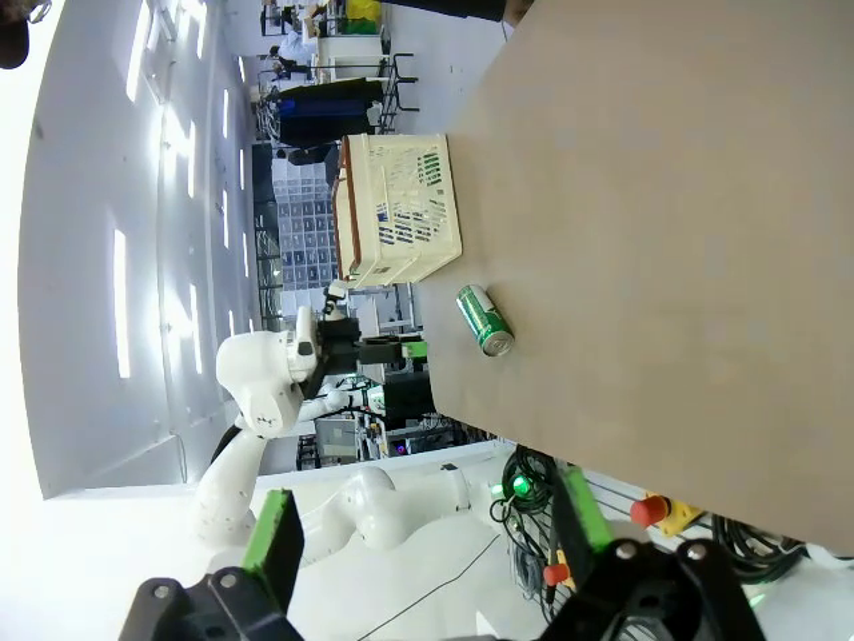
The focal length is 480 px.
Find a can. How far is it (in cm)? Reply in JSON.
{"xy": [483, 322], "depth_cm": 73.5}
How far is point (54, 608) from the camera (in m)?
1.47
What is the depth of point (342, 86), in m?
3.57
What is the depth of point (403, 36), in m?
3.99
